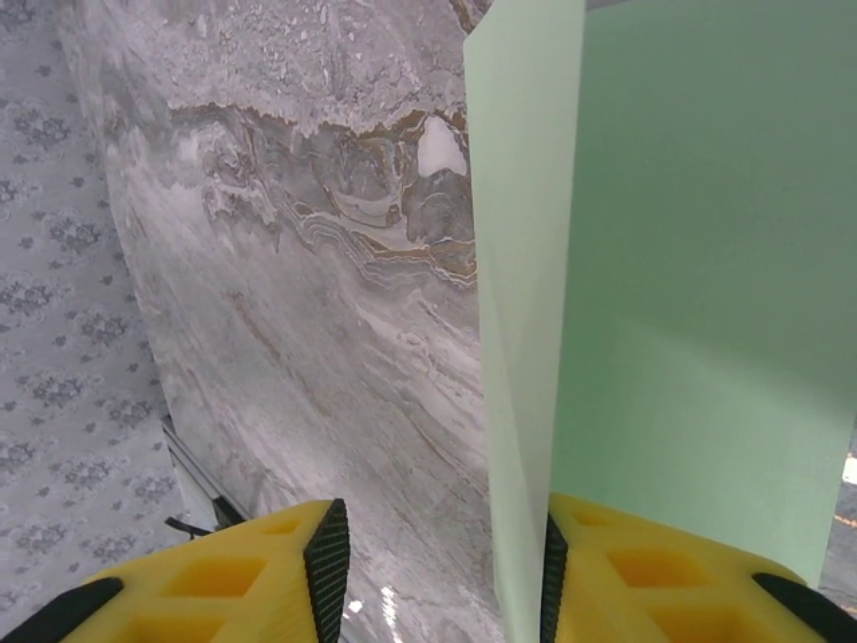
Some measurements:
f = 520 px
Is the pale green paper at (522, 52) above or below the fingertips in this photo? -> above
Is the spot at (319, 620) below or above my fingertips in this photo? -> below
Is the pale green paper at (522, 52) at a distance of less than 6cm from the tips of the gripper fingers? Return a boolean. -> false
